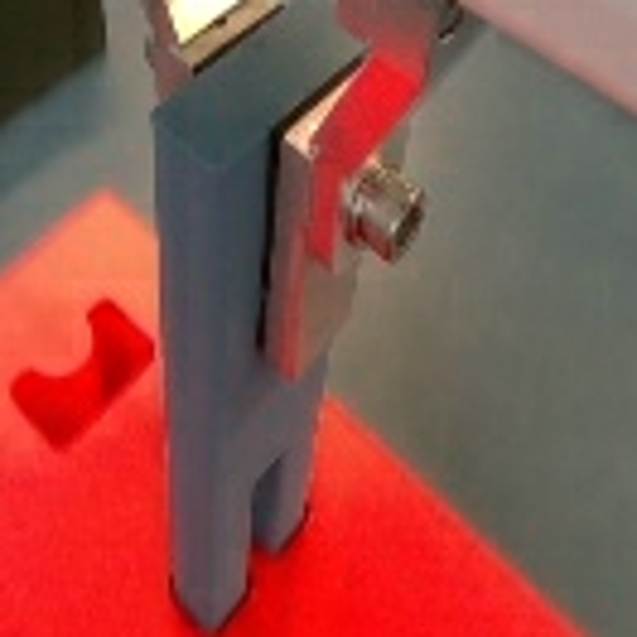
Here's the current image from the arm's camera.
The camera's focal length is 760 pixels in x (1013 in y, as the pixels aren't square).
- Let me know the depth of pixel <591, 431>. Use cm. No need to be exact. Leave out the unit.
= 31
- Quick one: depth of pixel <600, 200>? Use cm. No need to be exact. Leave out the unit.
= 38
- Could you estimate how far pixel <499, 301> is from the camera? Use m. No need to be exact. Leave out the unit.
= 0.34
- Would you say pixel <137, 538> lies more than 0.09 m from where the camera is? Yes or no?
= yes
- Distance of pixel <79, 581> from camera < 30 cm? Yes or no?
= yes
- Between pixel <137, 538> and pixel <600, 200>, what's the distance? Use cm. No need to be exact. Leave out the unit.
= 27
